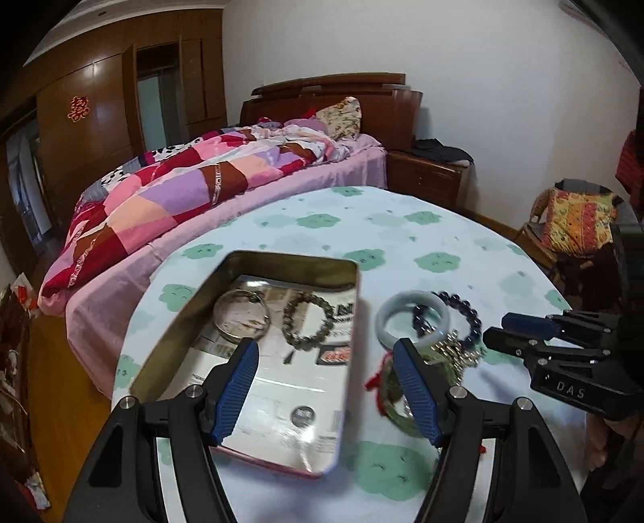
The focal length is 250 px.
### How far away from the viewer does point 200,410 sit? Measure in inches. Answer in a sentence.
Point 200,410 has a depth from the camera of 2.6in.

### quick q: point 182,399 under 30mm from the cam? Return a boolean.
False

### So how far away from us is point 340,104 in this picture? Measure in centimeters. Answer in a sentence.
Point 340,104 is at a depth of 152.8cm.

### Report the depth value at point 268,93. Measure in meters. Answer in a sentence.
Relative to the camera, point 268,93 sits at a depth of 2.061m.

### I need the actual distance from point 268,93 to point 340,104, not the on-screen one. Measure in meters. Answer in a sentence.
Point 340,104 lies at a distance from point 268,93 of about 1.112m.

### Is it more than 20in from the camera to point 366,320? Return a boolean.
False

